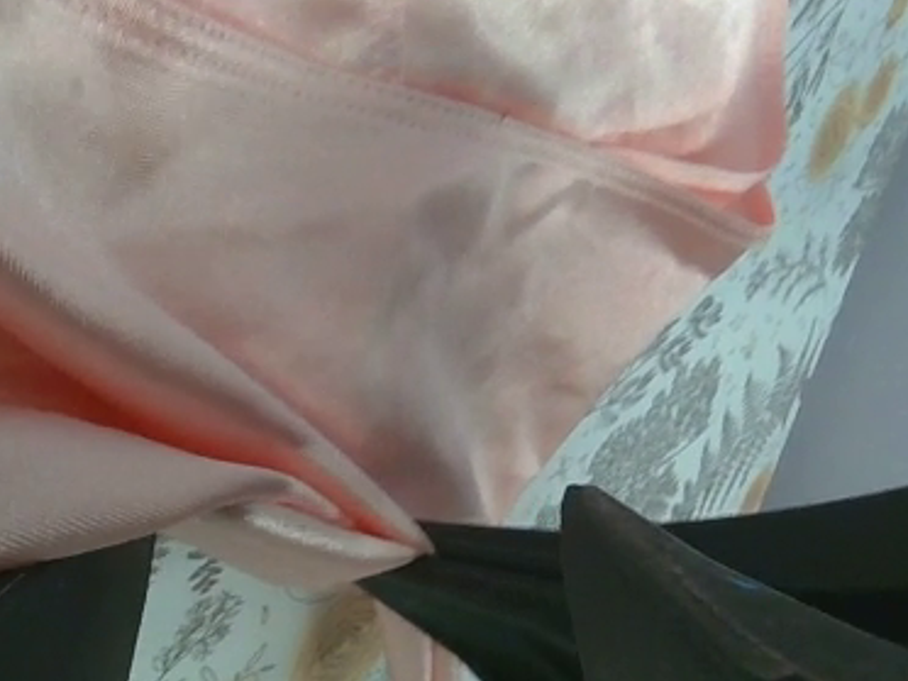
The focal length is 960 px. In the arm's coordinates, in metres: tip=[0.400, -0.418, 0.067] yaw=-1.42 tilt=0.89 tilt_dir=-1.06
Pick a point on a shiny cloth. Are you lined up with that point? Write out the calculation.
Shiny cloth: pixel (216, 169)
Going straight down, the gripper lands at: (269, 454)
Gap right in the picture ≈ 0.009 m (measured in the arm's xy plane; from this camera angle, the point appears left of the landing spot)
Gap up in the picture ≈ 0.042 m
Picture right, in the arm's axes = (cos(yaw), sin(yaw)) = (cos(-1.42), sin(-1.42)) = (0.150, -0.989)
Picture up, in the arm's axes = (-sin(yaw), cos(yaw)) = (0.989, 0.150)
Move = gap right · picture right + gap up · picture up = 0.009 · (0.150, -0.989) + 0.042 · (0.989, 0.150) = (0.043, -0.003) m
Goal = tip + move = (0.400, -0.418) + (0.043, -0.003) = (0.443, -0.421) m
Length of the move = √(0.043² + (-0.003)²) = 0.043 m
Lined up (within 0.02 m)? 0.043 ≥ 0.02, so no
